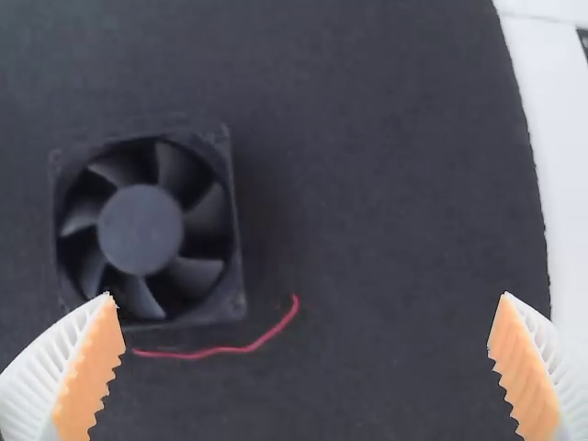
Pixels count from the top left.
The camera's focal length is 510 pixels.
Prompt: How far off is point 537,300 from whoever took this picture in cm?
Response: 27.2

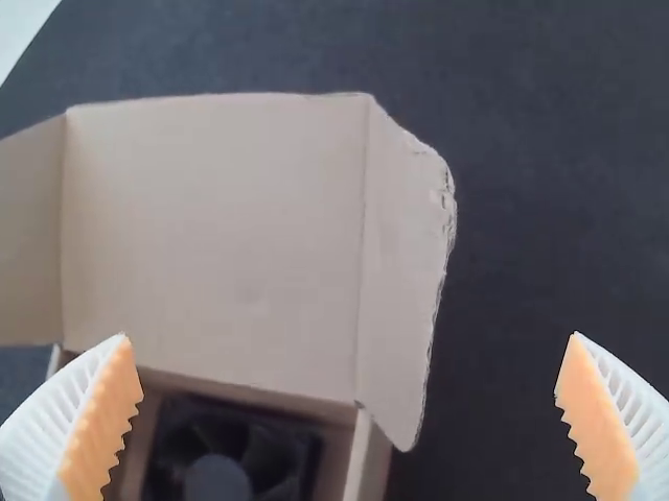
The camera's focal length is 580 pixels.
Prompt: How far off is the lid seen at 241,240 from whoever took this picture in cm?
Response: 24.4

